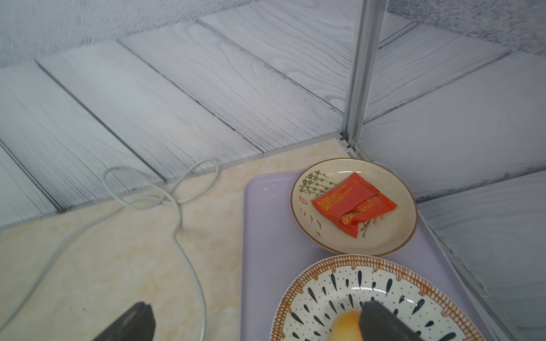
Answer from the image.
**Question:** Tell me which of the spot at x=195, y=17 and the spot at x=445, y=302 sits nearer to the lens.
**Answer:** spot at x=445, y=302

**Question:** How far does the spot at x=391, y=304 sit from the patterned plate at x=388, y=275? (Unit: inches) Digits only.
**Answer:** 1.1

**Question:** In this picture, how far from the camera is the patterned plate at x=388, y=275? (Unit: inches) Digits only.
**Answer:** 10.4

